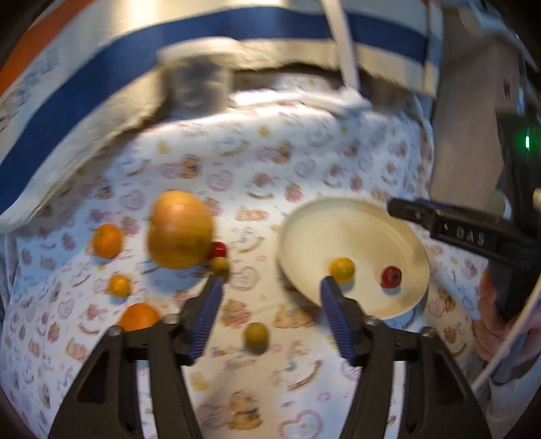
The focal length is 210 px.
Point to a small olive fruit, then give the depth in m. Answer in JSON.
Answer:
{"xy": [256, 334], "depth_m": 0.159}

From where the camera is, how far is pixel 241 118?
0.239 meters

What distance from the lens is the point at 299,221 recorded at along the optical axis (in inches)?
10.90

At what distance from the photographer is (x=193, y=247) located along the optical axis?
193 millimetres

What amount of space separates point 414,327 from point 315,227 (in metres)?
0.189

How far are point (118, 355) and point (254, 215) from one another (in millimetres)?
272

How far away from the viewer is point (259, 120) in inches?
9.68

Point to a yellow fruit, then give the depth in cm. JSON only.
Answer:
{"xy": [342, 269], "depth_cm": 20.0}

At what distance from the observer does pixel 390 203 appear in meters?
0.172

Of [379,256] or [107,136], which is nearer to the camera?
[107,136]

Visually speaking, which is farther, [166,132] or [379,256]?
[379,256]

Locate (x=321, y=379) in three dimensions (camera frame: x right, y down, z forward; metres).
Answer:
(0.045, 0.134, 0.141)

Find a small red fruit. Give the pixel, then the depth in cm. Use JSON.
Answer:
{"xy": [391, 277], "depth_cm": 19.6}

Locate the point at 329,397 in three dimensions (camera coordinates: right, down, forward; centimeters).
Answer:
(5.2, 14.7, 12.6)

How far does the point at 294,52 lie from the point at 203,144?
254 millimetres

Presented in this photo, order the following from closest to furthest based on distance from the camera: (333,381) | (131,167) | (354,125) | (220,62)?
(333,381) → (220,62) → (131,167) → (354,125)

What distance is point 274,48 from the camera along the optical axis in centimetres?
22.9

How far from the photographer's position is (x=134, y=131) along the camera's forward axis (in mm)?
202

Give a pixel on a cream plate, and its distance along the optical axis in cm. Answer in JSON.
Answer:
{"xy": [304, 223], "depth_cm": 28.2}

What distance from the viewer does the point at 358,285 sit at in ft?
0.706

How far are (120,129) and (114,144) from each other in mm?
34

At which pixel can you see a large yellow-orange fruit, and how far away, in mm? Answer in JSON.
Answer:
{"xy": [181, 230], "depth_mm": 183}
